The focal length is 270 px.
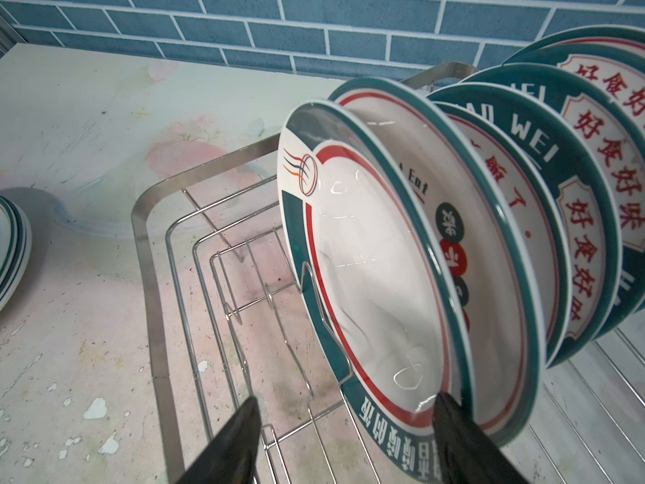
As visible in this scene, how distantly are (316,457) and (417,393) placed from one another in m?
0.141

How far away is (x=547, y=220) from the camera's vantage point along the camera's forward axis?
11.4cm

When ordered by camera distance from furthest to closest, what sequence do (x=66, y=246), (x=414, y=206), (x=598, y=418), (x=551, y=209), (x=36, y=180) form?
(x=36, y=180) > (x=66, y=246) > (x=598, y=418) > (x=551, y=209) > (x=414, y=206)

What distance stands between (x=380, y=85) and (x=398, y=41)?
35.0 centimetres

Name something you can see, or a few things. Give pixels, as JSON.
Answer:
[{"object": "silver wire dish rack", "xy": [145, 259]}]

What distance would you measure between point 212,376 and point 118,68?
1.651ft

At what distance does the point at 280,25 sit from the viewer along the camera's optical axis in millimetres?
417

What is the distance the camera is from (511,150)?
0.123 metres

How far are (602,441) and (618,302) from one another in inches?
6.55

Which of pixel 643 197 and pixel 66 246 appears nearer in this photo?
pixel 643 197

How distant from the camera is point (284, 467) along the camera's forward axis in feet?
0.736

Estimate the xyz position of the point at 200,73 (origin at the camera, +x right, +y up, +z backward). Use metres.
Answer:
(-0.192, 0.250, -0.461)

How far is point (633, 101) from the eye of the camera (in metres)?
0.129

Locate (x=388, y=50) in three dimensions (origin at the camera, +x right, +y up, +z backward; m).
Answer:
(0.097, 0.259, -0.398)

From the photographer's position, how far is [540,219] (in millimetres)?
116

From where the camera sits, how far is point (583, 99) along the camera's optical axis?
0.127 meters

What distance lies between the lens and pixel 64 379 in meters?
0.285

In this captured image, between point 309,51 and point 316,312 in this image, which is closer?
point 316,312
